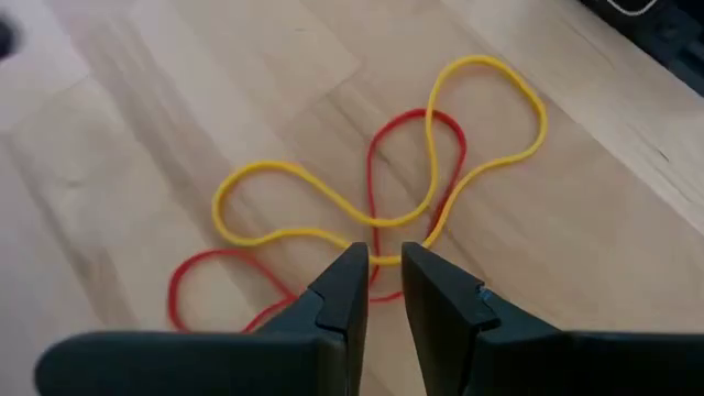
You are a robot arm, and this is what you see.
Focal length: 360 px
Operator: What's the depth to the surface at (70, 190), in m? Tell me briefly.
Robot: The z-distance from the camera to the surface at (70, 190) is 0.145 metres.
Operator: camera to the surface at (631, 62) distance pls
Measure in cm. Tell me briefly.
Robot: From the lens, the surface at (631, 62) is about 14.2 centimetres away.
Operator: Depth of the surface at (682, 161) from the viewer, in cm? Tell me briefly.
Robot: The surface at (682, 161) appears at a camera distance of 13.0 centimetres.
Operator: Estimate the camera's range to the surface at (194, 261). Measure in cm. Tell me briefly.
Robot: From the lens, the surface at (194, 261) is about 13.3 centimetres away.
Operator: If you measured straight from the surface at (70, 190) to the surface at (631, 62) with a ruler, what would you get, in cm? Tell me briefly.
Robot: The distance separating the surface at (70, 190) and the surface at (631, 62) is roughly 23.4 centimetres.
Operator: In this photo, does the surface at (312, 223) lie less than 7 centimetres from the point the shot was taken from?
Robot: Nope.
